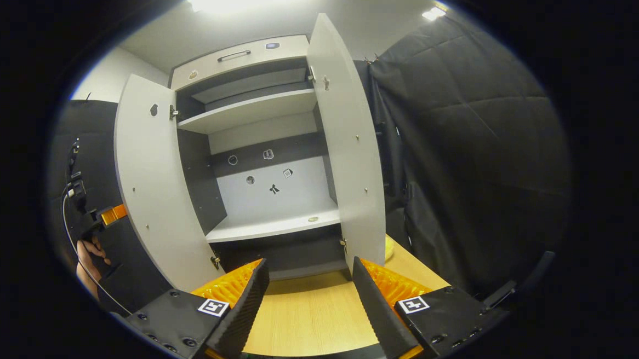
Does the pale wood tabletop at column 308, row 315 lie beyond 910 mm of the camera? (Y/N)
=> N
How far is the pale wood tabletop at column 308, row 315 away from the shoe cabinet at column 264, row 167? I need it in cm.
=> 69.9 cm
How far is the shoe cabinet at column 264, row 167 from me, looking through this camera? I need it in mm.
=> 758 mm
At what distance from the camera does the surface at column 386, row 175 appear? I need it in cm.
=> 113.7 cm
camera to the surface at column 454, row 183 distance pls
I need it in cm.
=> 70.9 cm
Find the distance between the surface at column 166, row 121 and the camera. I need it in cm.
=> 34.6 cm
